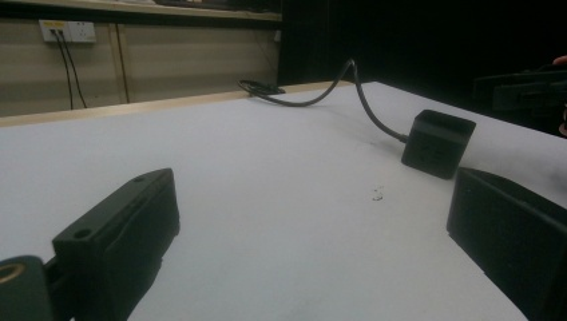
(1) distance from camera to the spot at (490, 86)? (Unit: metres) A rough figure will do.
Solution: 0.33
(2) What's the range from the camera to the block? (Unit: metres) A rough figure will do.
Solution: 0.31
